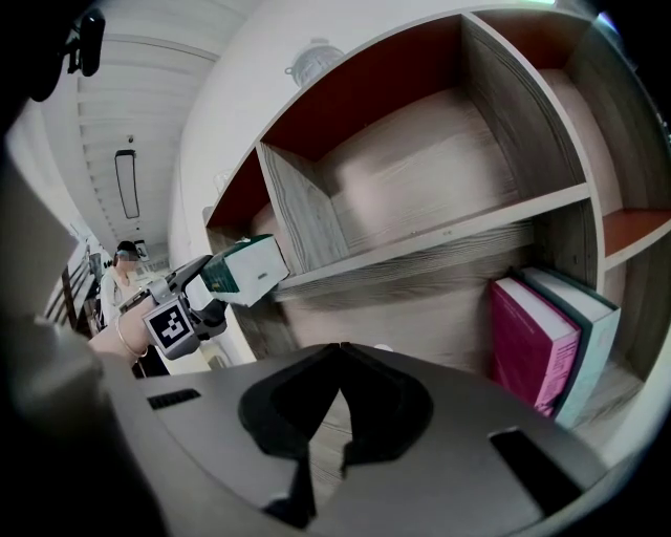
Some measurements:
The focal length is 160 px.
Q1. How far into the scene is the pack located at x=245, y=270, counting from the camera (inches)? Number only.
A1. 7.0

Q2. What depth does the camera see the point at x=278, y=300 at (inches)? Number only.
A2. 17.4

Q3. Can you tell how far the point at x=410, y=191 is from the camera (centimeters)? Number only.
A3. 21.8

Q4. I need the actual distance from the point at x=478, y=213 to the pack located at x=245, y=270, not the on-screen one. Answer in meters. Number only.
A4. 0.323

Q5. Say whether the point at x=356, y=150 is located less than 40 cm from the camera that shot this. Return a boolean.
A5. True

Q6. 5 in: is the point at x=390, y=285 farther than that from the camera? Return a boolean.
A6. True

